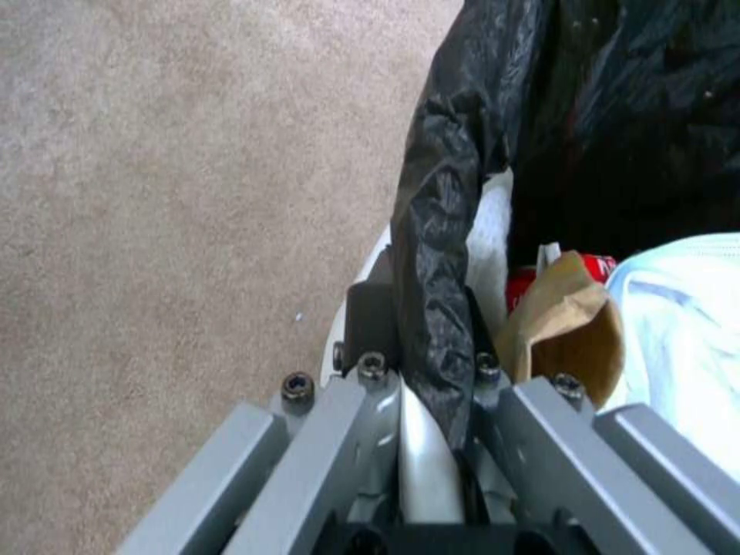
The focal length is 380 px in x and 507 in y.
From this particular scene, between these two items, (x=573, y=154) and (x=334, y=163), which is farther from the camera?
(x=334, y=163)

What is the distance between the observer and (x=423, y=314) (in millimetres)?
93

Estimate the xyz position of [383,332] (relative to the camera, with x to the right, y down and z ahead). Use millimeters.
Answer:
(4, 12, 108)

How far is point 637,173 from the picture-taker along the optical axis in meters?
0.20

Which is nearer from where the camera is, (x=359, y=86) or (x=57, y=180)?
(x=57, y=180)

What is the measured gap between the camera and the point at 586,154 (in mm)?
201

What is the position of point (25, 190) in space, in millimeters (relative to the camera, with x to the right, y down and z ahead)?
(-322, -59, 350)

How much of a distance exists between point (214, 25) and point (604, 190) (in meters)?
0.49

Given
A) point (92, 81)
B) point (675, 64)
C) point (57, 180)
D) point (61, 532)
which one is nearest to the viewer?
point (675, 64)

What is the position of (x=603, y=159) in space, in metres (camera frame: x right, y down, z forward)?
(0.126, -0.047, 0.204)

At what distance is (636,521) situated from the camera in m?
0.06

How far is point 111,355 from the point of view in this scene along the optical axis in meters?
0.34

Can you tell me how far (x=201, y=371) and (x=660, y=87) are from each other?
37.7cm

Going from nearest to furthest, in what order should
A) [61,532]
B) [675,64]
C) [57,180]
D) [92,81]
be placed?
[675,64]
[61,532]
[57,180]
[92,81]

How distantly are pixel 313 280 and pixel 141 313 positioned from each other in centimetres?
17.3

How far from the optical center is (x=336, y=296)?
1.442 ft

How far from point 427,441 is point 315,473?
29 millimetres

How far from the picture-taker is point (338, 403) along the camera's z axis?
0.08 m

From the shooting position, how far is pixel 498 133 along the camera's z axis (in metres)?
0.12

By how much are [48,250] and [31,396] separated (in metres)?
0.10

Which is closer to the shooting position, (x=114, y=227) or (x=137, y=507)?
(x=137, y=507)

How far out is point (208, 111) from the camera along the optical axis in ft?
1.48

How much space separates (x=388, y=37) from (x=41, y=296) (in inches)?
21.39
